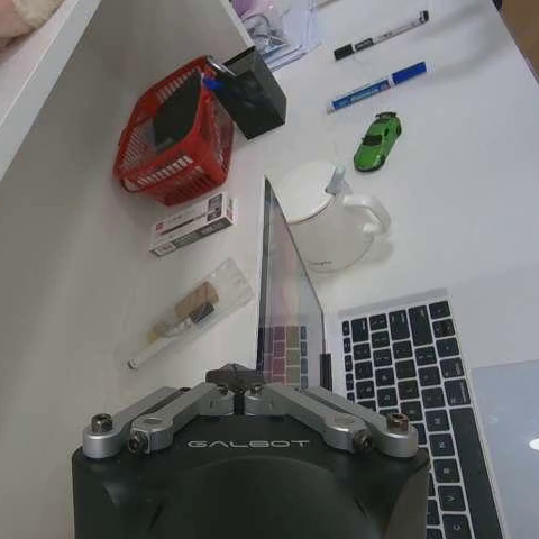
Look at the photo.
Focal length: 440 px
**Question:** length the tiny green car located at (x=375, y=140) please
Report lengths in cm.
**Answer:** 8.4 cm

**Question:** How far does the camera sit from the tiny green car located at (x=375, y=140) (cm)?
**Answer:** 54.5 cm

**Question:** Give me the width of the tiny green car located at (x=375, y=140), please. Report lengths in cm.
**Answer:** 3.9 cm

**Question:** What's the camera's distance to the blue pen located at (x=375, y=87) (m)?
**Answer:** 0.623 m

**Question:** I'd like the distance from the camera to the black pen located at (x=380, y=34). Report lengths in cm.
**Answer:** 69.9 cm

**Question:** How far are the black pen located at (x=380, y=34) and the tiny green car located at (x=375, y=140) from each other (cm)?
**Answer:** 27.4 cm

